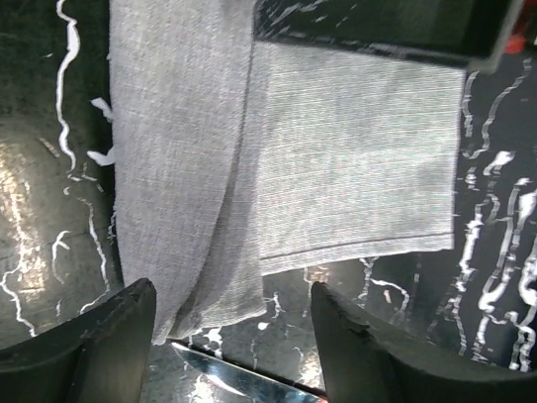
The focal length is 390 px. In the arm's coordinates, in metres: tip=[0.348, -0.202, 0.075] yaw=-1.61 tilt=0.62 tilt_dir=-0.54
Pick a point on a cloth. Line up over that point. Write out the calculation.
Cloth: pixel (269, 158)
Where the gripper would land: (201, 244)
Gap right in the picture ≈ 0.038 m
Gap up in the picture ≈ 0.043 m
Picture right, in the arm's axes = (cos(yaw), sin(yaw)) = (cos(-1.61), sin(-1.61)) = (-0.039, -0.999)
Picture up, in the arm's axes = (-sin(yaw), cos(yaw)) = (0.999, -0.039)
Move = gap right × picture right + gap up × picture up = 0.038 × (-0.039, -0.999) + 0.043 × (0.999, -0.039) = (0.041, -0.040) m
New position = tip + move = (0.348, -0.202) + (0.041, -0.040) = (0.389, -0.242) m
Distance to move = √(0.041² + (-0.040)²) = 0.057 m
Lined up to begin with (within 0.02 m)? 0.057 ≥ 0.02, so no
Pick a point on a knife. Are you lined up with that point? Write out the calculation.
Knife: pixel (271, 390)
Where the gripper would land: (201, 244)
Gap right in the picture ≈ 0.047 m
Gap up in the picture ≈ -0.111 m
Picture right, in the arm's axes = (cos(yaw), sin(yaw)) = (cos(-1.61), sin(-1.61)) = (-0.039, -0.999)
Picture up, in the arm's axes = (-sin(yaw), cos(yaw)) = (0.999, -0.039)
Move = gap right × picture right + gap up × picture up = 0.047 × (-0.039, -0.999) + (-0.111) × (0.999, -0.039) = (-0.113, -0.043) m
New position = tip + move = (0.348, -0.202) + (-0.113, -0.043) = (0.235, -0.245) m
Distance to move = √((-0.113)² + (-0.043)²) = 0.121 m
Lined up (within 0.02 m)? 0.121 ≥ 0.02, so no
